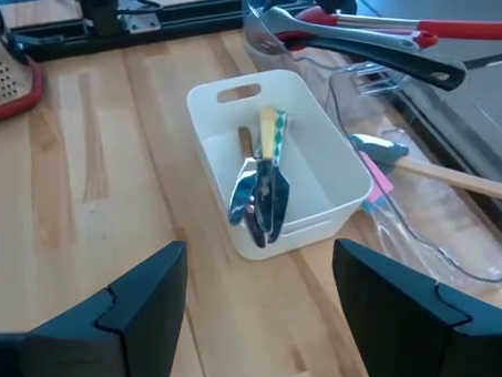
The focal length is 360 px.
Projected onto the approach axis, the distance from the fingertips to the wooden-handled utensil at (480, 185) comes to 23.4 cm.
For alignment with the wooden-handled utensil at (480, 185), the direction of travel is right.
